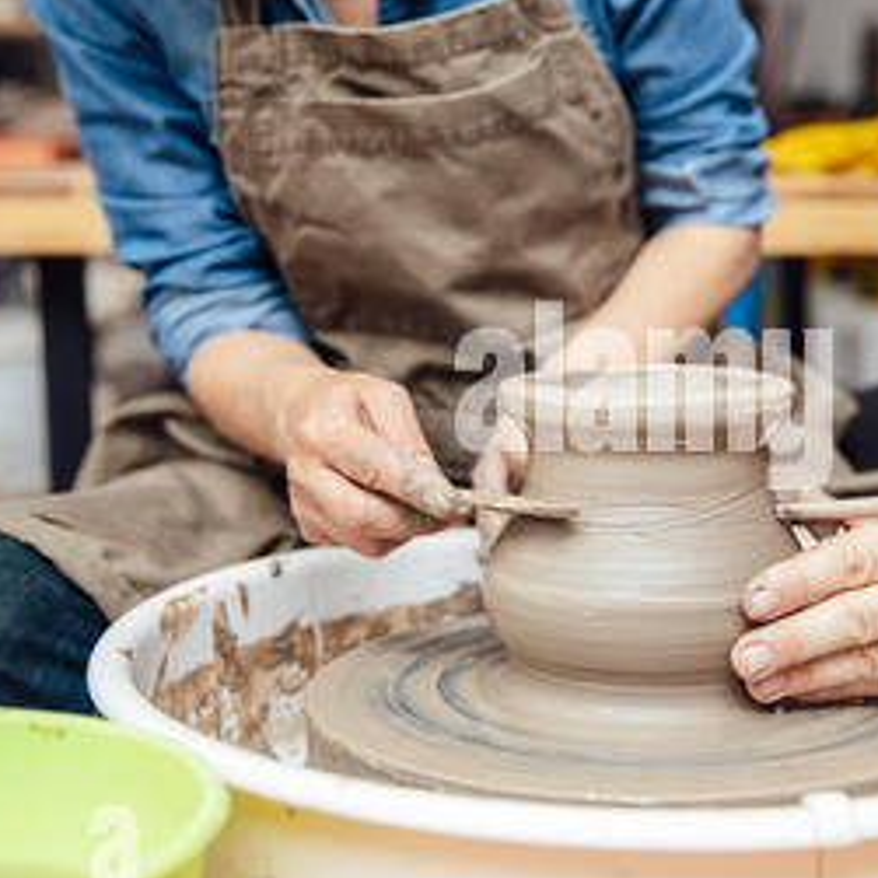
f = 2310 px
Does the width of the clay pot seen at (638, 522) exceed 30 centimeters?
No.
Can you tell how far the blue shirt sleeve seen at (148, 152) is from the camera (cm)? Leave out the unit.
152.6
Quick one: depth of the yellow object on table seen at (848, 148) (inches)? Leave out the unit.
91.4
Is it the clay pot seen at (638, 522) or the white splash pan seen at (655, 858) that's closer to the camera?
white splash pan
